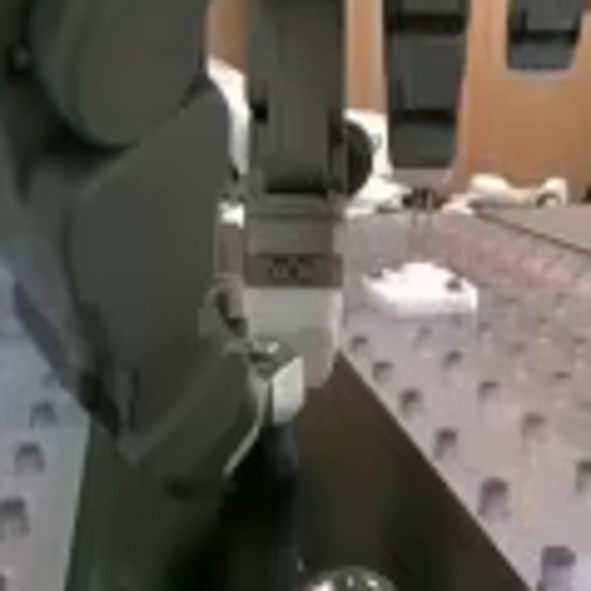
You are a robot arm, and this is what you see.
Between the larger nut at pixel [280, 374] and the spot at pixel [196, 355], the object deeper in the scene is the larger nut at pixel [280, 374].
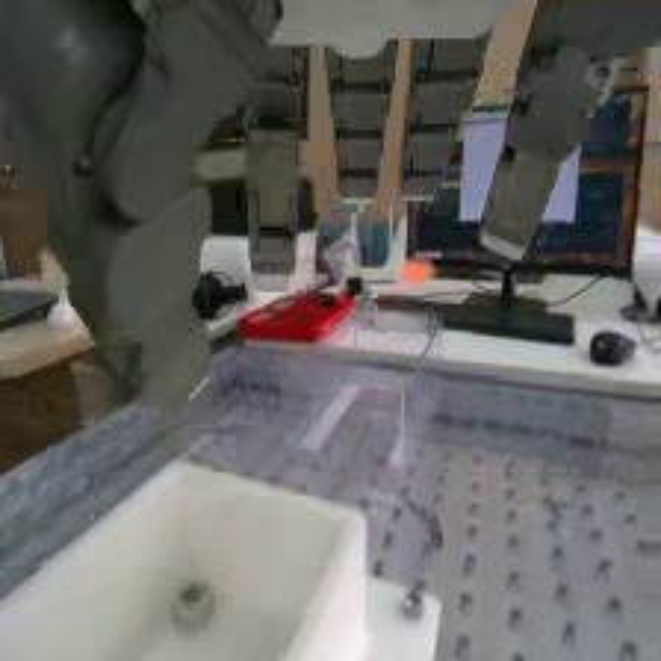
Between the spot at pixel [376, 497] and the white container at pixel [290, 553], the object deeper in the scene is the spot at pixel [376, 497].
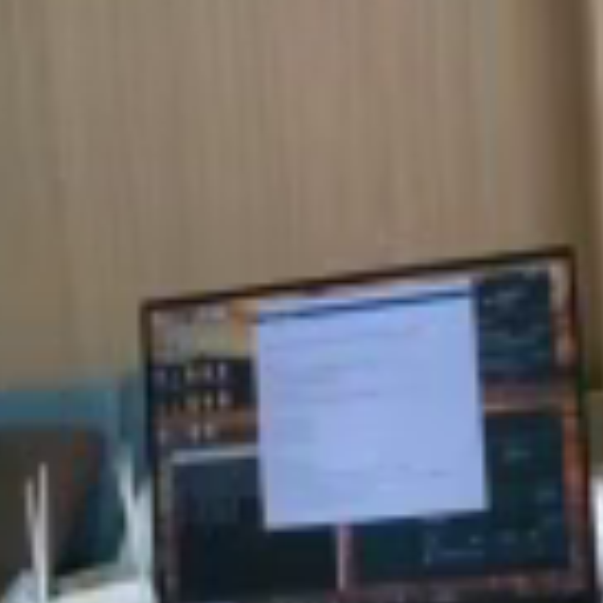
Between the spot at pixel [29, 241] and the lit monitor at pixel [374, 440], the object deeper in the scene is the spot at pixel [29, 241].
